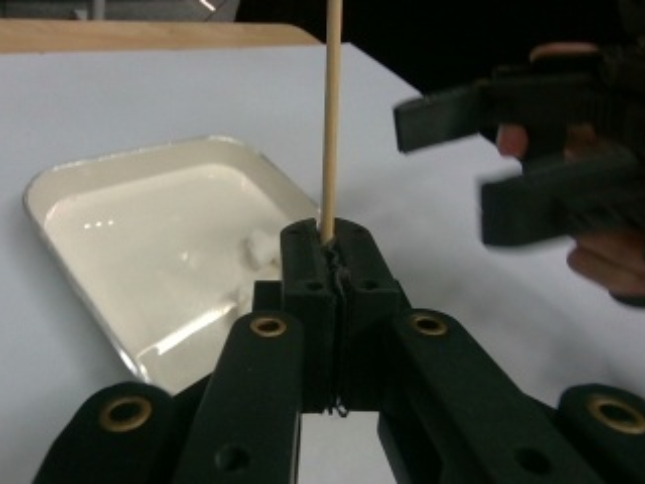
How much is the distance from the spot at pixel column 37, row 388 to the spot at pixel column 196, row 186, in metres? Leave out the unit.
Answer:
0.150
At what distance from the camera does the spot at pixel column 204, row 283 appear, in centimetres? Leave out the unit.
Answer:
22.2
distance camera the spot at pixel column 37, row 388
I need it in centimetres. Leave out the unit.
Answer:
15.7
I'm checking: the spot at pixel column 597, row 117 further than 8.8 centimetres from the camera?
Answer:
Yes.
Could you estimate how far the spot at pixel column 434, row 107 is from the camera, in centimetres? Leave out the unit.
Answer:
21.5
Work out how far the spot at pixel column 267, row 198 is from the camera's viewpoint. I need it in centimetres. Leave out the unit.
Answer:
28.9
